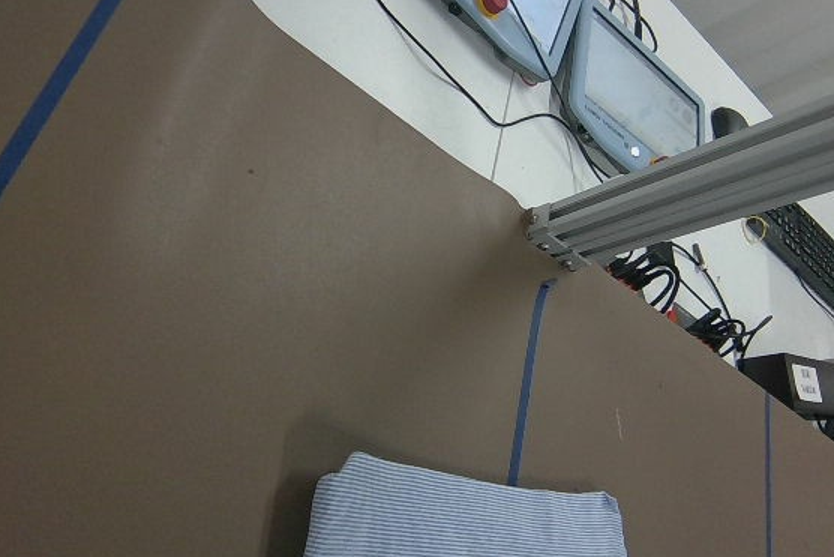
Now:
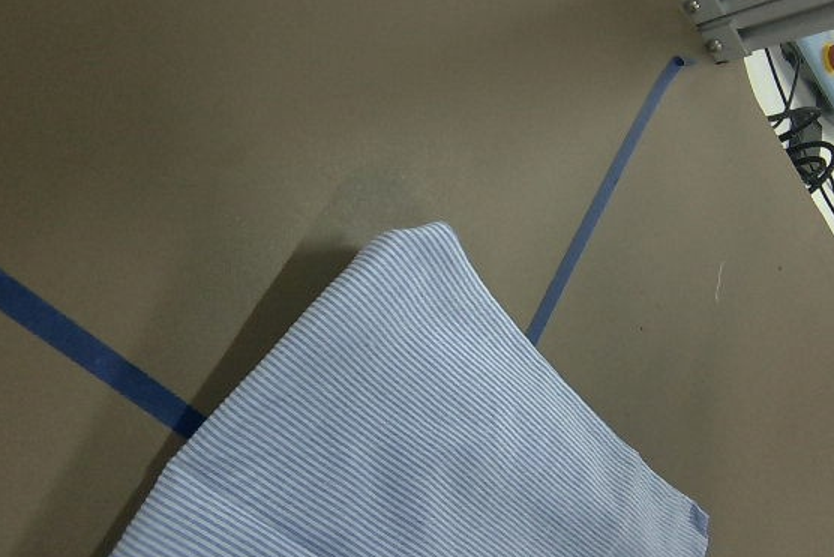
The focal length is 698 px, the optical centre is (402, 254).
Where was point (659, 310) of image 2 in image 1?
[583, 470]
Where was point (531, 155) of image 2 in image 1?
[468, 414]
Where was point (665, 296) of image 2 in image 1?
[585, 457]
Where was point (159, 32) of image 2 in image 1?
[229, 478]
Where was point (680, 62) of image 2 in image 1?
[546, 286]
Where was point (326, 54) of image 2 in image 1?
[325, 429]
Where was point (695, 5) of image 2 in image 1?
[545, 246]
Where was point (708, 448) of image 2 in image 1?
[647, 549]
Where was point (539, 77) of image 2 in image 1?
[457, 356]
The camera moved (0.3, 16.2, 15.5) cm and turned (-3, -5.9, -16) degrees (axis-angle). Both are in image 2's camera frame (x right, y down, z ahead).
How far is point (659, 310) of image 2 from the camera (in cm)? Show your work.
Same point in image 1: (583, 470)
Lens distortion: small
Without the rotation = (583, 470) rotated by (3, 5.9, 16) degrees = (594, 488)
Parallax in y = 488 - 310 = 178 px
Pixels from centre = 488 - 254 = 234 px
Depth = (focal length × move down - pixels from centre × move ahead) / parallax = (698 × 16.2 - 234 × 15.5) / 178 = (11307.6 - 3627) / 178 = 7680.6 / 178 = 43.1 cm
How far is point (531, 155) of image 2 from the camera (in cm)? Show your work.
Same point in image 1: (468, 414)
Lens distortion: small
Without the rotation = (468, 414) rotated by (3, 5.9, 16) degrees = (497, 400)
Parallax in y = 400 - 155 = 245 px
Pixels from centre = 400 - 254 = 146 px
Depth = (focal length × move down - pixels from centre × move ahead) / parallax = (698 × 16.2 - 146 × 15.5) / 245 = (11307.6 - 2263) / 245 = 9044.6 / 245 = 36.9 cm
